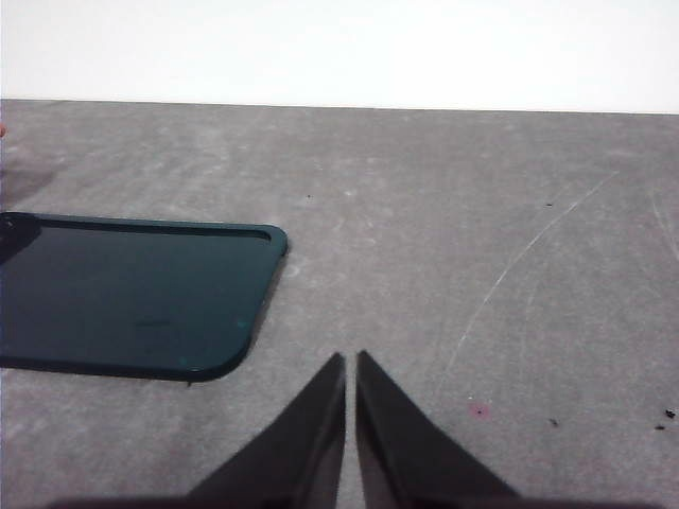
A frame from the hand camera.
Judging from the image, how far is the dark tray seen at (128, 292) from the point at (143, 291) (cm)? 1.0 cm
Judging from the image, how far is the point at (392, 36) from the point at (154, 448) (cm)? 58.2 cm
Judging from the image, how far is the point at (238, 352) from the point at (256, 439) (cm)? 20.7 cm
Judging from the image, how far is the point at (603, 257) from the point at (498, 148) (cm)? 23.0 cm
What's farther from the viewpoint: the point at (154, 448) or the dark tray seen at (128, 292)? the dark tray seen at (128, 292)
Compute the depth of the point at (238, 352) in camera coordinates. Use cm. 28.1 cm
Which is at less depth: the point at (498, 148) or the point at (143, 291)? the point at (143, 291)
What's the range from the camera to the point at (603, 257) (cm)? 37.4 cm
